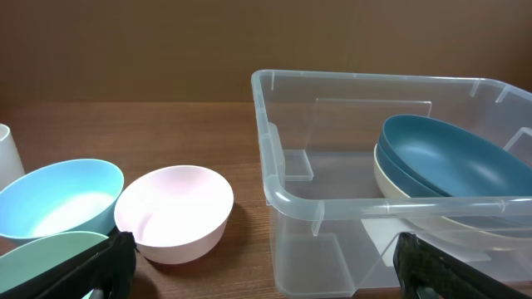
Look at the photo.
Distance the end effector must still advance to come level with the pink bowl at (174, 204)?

approximately 195 mm

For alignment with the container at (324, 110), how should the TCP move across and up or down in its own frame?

right by 88 mm, down by 55 mm

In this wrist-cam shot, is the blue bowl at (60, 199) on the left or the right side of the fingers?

left

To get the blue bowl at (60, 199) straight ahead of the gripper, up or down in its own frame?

down

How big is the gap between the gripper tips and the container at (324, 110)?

approximately 340 mm

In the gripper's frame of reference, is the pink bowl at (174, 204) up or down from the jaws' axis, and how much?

down by 132 mm

